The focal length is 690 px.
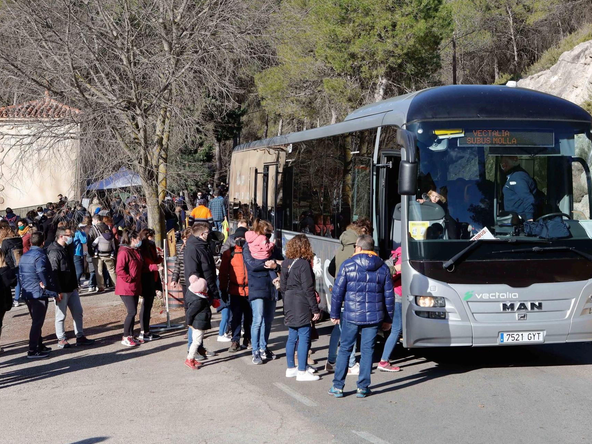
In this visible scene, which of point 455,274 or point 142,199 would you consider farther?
point 142,199

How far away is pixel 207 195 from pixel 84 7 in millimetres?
19625

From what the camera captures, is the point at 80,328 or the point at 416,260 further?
the point at 80,328

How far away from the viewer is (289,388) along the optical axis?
25.2 feet

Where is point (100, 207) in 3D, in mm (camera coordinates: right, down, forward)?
(-4418, -319, 15641)

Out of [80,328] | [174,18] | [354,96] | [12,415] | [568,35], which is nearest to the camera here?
[12,415]

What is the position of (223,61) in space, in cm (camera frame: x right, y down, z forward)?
(-137, -301, 1300)

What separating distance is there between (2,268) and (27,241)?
6.10 m

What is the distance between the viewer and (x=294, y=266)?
785 cm

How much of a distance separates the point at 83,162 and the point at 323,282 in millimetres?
5557

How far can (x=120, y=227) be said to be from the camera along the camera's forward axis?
18749mm

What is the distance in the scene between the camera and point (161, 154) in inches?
537

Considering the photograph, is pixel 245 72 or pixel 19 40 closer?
pixel 19 40

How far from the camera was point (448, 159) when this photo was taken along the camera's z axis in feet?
26.0

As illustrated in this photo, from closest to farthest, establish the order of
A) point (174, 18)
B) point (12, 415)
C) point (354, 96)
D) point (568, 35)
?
point (12, 415), point (174, 18), point (354, 96), point (568, 35)

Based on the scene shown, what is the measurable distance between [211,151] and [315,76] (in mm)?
10424

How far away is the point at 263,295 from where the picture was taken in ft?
29.0

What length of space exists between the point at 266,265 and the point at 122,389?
228 centimetres

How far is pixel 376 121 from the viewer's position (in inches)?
369

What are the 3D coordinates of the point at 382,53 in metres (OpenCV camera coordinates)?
(3.50, -6.86, 27.97)

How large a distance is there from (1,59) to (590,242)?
379 inches

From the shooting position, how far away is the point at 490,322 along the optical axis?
25.4ft

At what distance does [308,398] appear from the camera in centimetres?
721
